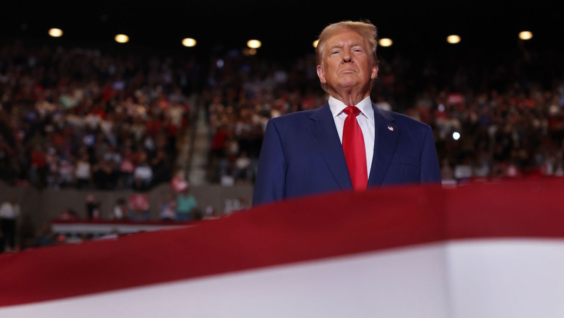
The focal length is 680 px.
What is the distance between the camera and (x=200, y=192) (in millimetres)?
12648

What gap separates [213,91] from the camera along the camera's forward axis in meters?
18.1

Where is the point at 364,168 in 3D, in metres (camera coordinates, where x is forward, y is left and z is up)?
(2.18, -0.26, -0.03)

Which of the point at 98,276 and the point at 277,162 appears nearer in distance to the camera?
the point at 98,276

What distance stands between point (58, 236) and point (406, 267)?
10037 millimetres

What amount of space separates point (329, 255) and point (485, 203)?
0.27 metres

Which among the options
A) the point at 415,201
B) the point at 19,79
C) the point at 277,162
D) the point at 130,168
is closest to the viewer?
the point at 415,201

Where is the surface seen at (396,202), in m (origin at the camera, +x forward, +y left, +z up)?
(1.12, -0.19, -0.07)

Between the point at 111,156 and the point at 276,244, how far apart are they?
42.0 ft

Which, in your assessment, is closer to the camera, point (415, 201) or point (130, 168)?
point (415, 201)

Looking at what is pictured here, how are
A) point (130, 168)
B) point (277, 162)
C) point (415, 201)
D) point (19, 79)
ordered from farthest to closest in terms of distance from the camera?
point (19, 79) > point (130, 168) > point (277, 162) > point (415, 201)

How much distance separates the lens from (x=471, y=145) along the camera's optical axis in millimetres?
12875

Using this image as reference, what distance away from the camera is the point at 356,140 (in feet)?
7.31

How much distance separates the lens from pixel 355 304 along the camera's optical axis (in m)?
1.13

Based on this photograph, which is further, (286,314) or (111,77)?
(111,77)

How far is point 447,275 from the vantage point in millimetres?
1094

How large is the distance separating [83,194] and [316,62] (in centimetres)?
1127

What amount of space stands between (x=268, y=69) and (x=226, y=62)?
4.26 ft

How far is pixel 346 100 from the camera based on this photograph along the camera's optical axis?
2.38 m

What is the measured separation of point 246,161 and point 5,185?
14.8ft

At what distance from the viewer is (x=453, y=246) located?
109cm

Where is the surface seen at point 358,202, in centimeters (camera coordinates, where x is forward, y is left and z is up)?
(114, -13, -7)

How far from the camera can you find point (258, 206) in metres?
1.22
